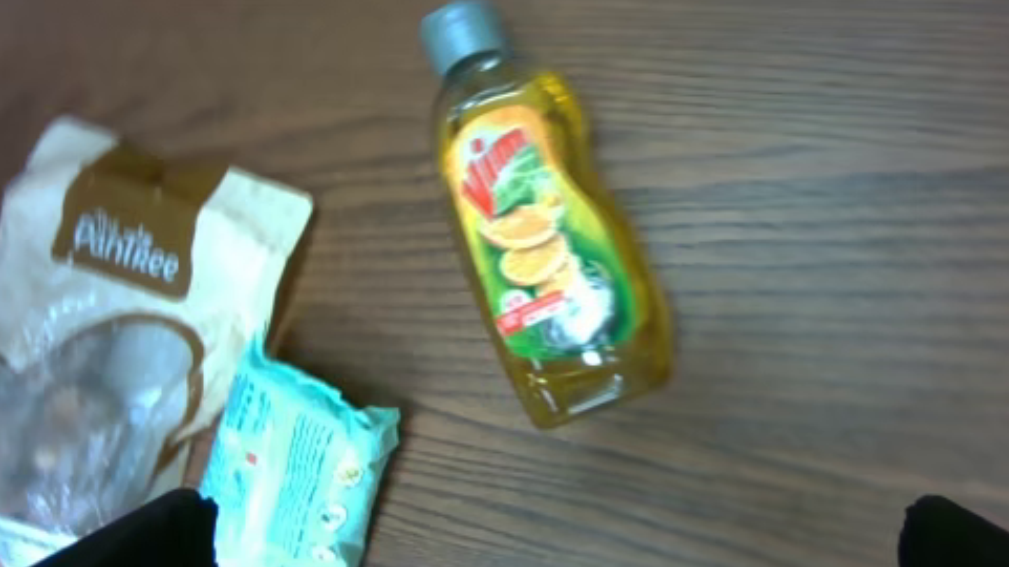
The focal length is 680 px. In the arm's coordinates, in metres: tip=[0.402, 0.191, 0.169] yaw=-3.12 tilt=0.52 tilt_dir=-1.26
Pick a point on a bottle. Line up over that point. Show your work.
Bottle: at (569, 299)
Spot straight below the gripper: (649, 399)
Error right in the image ~ -0.025 m
Error up in the image ~ 0.039 m
Image right, in the arm's axes = (cos(yaw), sin(yaw)) = (cos(-3.12), sin(-3.12)) = (-1.000, -0.022)
Image up, in the arm's axes = (-sin(yaw), cos(yaw)) = (0.022, -1.000)
Move = error right * image right + error up * image up = -0.025 * (-1.000, -0.022) + 0.039 * (0.022, -1.000) = (0.026, -0.038) m
Target = tip + move = (0.402, 0.191) + (0.026, -0.038) = (0.428, 0.153) m
Distance to move = sqrt(0.026**2 + (-0.038)**2) = 0.046 m
Lined up before the move (within 0.02 m)? 0.046 >= 0.02, so no
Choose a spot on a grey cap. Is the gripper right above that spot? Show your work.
Grey cap: at (462, 28)
Spot straight below the gripper: (649, 399)
Error right in the image ~ -0.070 m
Error up in the image ~ 0.143 m
Image right, in the arm's axes = (cos(yaw), sin(yaw)) = (cos(-3.12), sin(-3.12)) = (-1.000, -0.022)
Image up, in the arm's axes = (-sin(yaw), cos(yaw)) = (0.022, -1.000)
Move = error right * image right + error up * image up = -0.070 * (-1.000, -0.022) + 0.143 * (0.022, -1.000) = (0.073, -0.141) m
Target = tip + move = (0.402, 0.191) + (0.073, -0.141) = (0.475, 0.050) m
Distance to move = sqrt(0.073**2 + (-0.141)**2) = 0.159 m
Lined up (within 0.02 m)? 0.159 >= 0.02, so no
